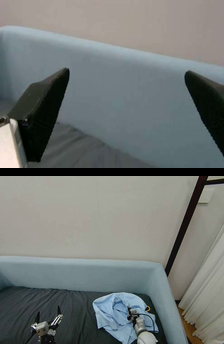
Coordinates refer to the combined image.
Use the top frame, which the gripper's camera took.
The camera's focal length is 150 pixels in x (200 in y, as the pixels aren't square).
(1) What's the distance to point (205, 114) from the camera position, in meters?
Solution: That's 0.102 meters.
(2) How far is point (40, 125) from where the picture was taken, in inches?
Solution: Estimated at 3.4 inches.
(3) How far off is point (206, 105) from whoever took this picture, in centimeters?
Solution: About 9.9 centimeters.
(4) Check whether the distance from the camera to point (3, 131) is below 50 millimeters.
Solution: no
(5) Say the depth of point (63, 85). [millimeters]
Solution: Point (63, 85) sits about 115 millimeters away.
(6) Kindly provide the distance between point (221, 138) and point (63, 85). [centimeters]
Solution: About 11.0 centimeters apart.
